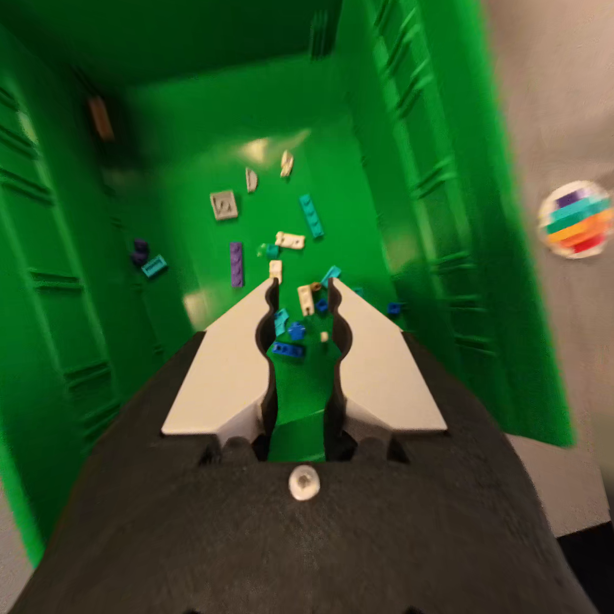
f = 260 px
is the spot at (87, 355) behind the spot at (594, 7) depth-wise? No
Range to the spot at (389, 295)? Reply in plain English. From where the picture was taken, the spot at (389, 295) is about 8.1 inches away.
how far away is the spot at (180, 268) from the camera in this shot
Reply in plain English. The spot at (180, 268) lies at roughly 7.4 inches from the camera.
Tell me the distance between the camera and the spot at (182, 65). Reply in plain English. Relative to the camera, the spot at (182, 65) sits at a depth of 6.9 inches.
